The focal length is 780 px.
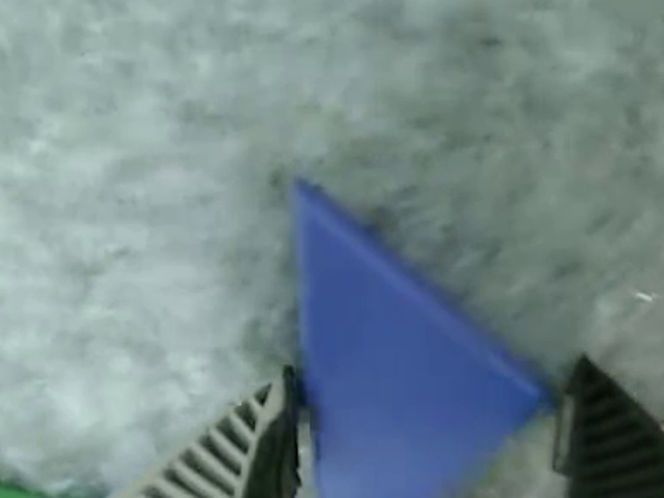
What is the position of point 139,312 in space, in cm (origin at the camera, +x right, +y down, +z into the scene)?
(-2.8, 0.9, 11.4)

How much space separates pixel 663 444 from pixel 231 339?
61 mm

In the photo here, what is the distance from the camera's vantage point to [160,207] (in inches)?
4.27

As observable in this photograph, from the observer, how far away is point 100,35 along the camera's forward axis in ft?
0.331

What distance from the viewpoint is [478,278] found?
112 millimetres

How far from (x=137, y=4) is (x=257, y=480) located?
61 mm

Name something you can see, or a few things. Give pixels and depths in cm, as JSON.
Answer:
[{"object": "dark blue triangle", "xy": [387, 401], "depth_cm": 11.3}]

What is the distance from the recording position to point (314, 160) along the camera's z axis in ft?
0.349

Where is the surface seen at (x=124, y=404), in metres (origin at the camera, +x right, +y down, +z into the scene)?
(-0.032, 0.024, 0.119)

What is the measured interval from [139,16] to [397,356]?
2.23 inches

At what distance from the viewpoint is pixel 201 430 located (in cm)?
10.3

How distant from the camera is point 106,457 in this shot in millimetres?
122

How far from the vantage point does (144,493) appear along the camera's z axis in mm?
94

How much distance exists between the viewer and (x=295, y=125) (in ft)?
0.344
